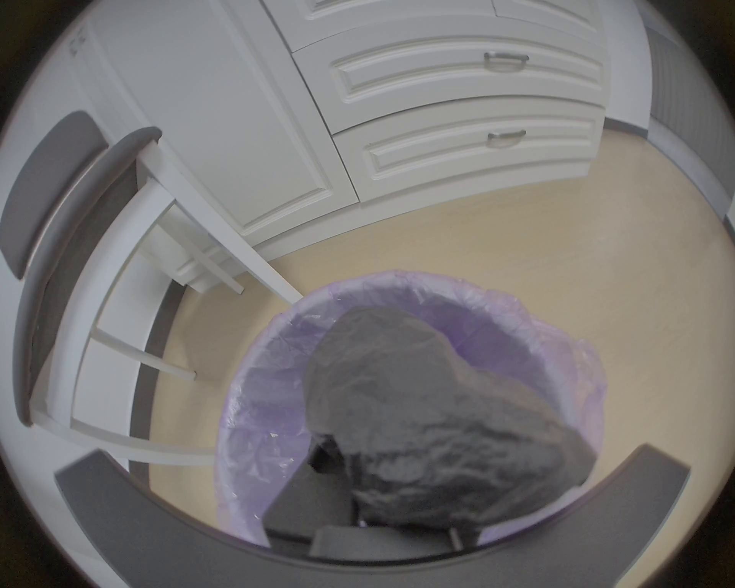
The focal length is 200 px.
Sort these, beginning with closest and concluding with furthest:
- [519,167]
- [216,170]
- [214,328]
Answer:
[216,170] < [519,167] < [214,328]

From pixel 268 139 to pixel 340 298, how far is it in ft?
1.368

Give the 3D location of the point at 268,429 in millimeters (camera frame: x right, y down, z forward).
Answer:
(-81, 111, 132)

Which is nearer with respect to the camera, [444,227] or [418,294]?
[418,294]

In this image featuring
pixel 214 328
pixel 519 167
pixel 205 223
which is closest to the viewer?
pixel 205 223

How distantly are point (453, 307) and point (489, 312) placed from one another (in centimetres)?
2.3

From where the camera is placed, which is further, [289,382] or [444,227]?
[444,227]

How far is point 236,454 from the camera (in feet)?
0.348

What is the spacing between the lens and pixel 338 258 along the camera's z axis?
0.528m

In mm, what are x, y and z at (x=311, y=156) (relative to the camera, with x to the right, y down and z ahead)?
(-124, -302, 371)

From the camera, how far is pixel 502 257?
372mm

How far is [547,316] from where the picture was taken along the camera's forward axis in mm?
283

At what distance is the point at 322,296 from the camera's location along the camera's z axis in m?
0.144

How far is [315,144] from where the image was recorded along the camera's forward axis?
13.75 inches

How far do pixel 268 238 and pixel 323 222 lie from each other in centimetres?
17.7

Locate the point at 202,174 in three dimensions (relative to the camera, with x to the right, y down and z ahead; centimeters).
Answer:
(-39.6, -28.8, 34.0)

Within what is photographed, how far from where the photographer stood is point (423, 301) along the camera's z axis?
13.4 cm

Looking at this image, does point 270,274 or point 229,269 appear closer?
point 270,274

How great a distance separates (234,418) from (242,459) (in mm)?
32

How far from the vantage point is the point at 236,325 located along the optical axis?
1.736ft

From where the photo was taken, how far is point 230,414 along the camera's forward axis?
119mm

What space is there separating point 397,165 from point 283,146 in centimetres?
26.1

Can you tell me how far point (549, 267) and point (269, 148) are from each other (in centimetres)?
64.4
